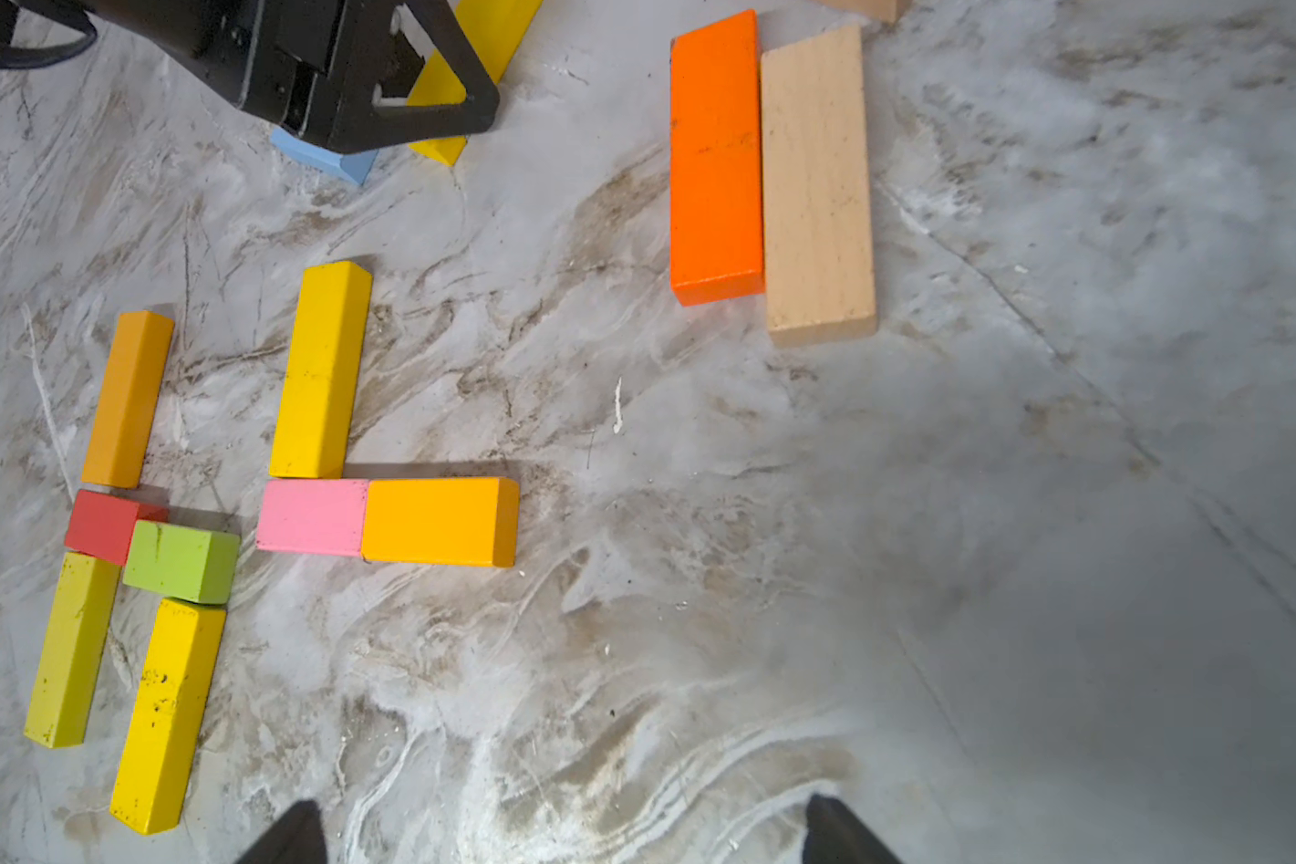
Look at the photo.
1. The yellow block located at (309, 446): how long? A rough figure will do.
89 mm
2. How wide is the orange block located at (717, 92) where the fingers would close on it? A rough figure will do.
29 mm
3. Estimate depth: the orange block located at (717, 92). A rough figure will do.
202 mm
